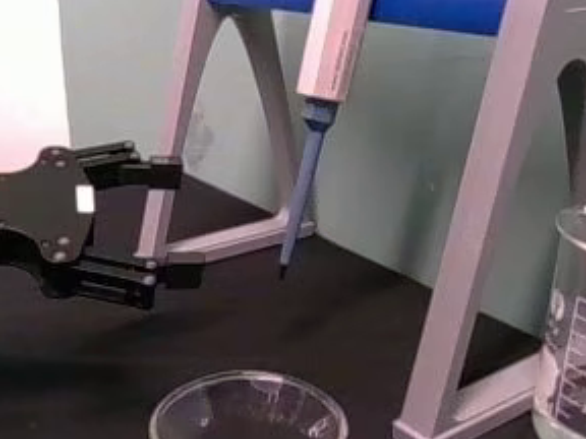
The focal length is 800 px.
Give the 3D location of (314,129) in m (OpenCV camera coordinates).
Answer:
(0.011, -0.050, 0.456)

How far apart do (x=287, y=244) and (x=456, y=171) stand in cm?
16.2

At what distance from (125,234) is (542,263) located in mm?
353

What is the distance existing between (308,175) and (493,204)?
0.12m

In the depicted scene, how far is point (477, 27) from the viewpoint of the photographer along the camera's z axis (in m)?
0.40

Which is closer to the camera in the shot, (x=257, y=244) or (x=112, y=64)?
(x=257, y=244)

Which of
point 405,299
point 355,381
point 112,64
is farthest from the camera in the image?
point 112,64

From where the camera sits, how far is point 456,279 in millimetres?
397

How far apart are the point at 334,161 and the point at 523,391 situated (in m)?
0.28

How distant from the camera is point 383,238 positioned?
0.64 metres

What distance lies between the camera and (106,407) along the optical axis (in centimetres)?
43.9

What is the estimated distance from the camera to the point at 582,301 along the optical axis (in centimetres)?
38.3

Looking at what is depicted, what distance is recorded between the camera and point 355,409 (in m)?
0.45

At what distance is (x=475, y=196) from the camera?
389 millimetres

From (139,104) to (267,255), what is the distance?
1.176ft

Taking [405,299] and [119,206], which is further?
[119,206]

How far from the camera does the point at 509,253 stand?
54.8 centimetres

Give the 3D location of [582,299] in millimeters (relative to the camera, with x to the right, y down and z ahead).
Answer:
(132, 37, 382)

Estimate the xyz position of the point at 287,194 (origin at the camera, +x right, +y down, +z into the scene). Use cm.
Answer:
(-0.6, -2.1, 69.5)

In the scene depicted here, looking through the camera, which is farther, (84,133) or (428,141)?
(84,133)

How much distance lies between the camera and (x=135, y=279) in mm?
359

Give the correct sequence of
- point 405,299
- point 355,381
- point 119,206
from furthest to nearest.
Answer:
point 119,206 → point 405,299 → point 355,381

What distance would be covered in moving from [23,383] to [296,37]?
14.26 inches
